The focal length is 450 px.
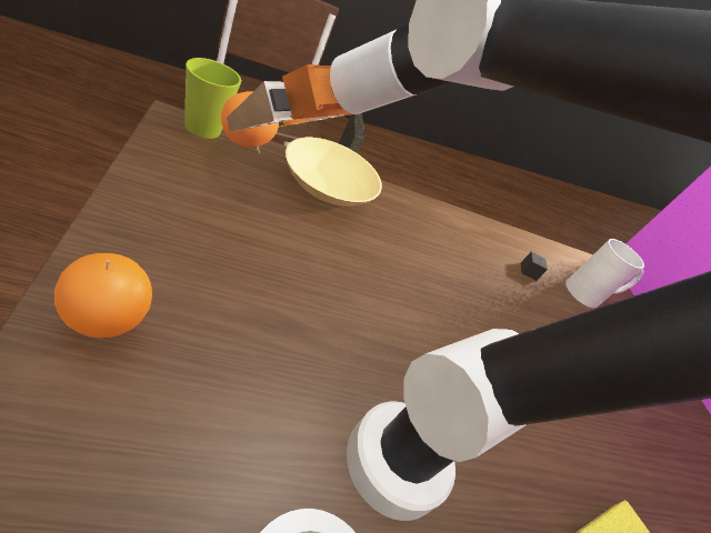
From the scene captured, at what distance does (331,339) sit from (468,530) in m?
0.243

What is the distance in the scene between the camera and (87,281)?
38.7cm

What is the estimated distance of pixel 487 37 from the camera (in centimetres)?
34.4

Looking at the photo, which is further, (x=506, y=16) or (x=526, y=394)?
(x=506, y=16)

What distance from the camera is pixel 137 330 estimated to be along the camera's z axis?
1.481 feet

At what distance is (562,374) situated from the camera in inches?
10.89

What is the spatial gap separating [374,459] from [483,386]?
159 millimetres

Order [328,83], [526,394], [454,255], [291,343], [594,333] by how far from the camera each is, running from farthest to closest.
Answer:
[454,255], [291,343], [328,83], [526,394], [594,333]

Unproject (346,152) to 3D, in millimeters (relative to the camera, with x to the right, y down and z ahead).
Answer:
(-17, -203, 809)

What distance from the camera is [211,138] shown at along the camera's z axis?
73.1 centimetres

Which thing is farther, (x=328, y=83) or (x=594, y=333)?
(x=328, y=83)

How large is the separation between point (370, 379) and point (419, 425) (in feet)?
0.552

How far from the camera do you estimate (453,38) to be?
359mm

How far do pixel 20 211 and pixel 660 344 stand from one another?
1909 mm

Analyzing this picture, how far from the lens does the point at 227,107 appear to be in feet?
1.871

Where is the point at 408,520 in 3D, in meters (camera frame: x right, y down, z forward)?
(0.049, 0.238, 0.424)

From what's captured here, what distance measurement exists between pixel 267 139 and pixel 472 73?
0.307m

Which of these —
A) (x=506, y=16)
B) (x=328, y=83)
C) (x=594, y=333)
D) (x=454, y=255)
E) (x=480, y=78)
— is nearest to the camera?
(x=594, y=333)

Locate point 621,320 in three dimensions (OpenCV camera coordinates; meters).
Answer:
(0.149, 0.030, 0.255)

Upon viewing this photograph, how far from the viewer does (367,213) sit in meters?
0.763

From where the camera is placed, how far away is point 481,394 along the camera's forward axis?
31.0 centimetres

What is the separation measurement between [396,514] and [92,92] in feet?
8.144

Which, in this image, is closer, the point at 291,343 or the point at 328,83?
the point at 328,83
